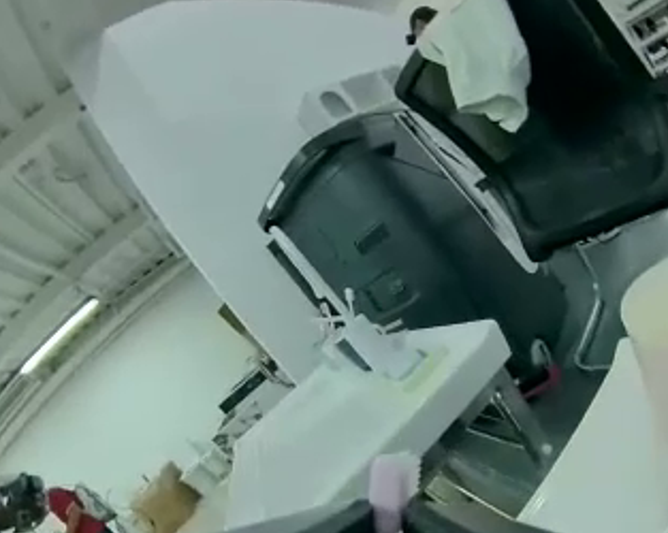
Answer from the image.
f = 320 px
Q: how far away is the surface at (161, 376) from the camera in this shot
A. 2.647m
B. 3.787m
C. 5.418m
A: B
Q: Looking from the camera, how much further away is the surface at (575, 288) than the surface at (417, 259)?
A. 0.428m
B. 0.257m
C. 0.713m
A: B
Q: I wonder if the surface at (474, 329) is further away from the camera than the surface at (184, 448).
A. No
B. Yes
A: A
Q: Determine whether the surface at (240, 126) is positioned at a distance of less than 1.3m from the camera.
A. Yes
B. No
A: B
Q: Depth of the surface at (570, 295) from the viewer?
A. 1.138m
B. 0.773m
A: A
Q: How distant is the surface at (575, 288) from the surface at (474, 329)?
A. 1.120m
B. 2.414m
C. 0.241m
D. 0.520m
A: A
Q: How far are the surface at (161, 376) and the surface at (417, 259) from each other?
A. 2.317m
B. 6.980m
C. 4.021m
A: C
